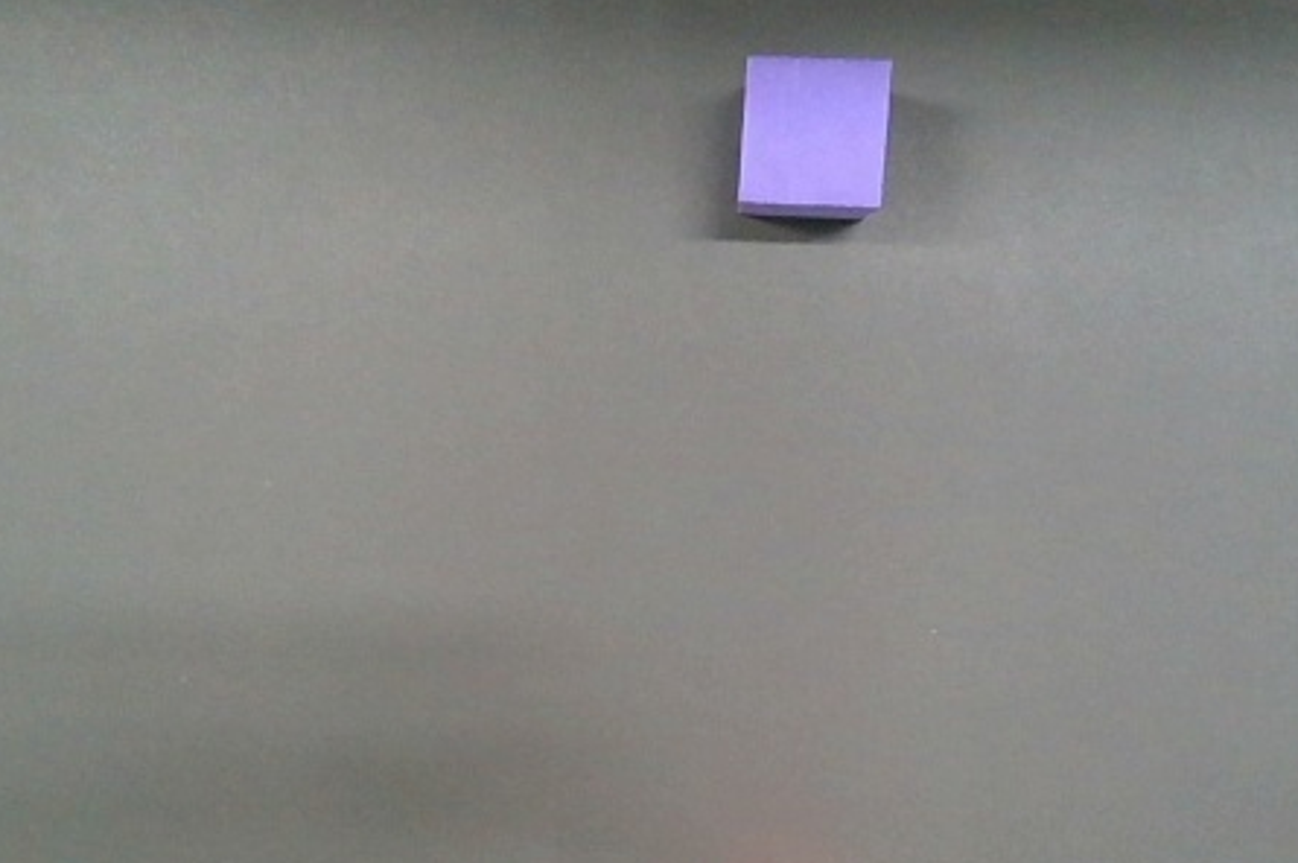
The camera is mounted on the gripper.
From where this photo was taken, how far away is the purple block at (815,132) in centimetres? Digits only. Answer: 48
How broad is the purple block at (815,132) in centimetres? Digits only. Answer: 6
